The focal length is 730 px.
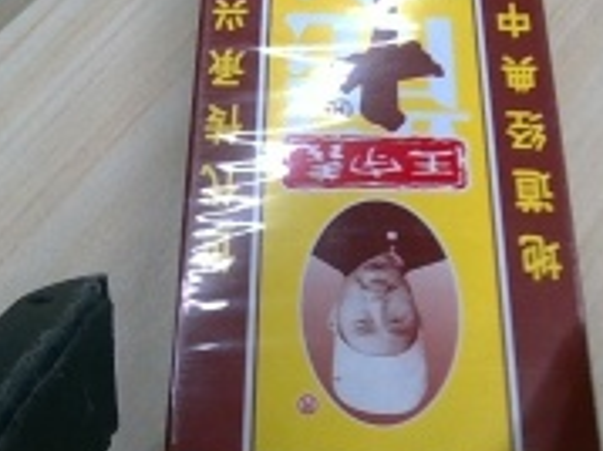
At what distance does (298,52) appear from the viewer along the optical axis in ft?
0.426

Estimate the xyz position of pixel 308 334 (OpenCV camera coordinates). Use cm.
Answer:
(0.1, 1.6, 10.7)

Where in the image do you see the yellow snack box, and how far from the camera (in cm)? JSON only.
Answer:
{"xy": [378, 193], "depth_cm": 11.7}

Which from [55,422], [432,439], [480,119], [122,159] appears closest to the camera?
[55,422]

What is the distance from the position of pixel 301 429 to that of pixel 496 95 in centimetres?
6.5

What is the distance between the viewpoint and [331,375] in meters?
0.104

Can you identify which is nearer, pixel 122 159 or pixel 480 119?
pixel 480 119

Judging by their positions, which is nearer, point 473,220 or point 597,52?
point 473,220

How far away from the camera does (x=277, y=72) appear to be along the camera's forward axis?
0.128 meters

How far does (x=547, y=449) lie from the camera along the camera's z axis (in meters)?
0.099

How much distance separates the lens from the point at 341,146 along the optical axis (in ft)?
0.397

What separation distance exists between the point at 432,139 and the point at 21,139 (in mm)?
80

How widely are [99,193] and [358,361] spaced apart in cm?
6.4

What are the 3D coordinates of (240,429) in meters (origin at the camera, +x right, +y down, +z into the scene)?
(-0.008, 0.029, 0.101)

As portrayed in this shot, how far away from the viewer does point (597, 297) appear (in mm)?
131

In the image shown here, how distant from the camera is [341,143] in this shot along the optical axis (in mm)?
121

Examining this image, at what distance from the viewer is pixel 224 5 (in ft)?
0.444
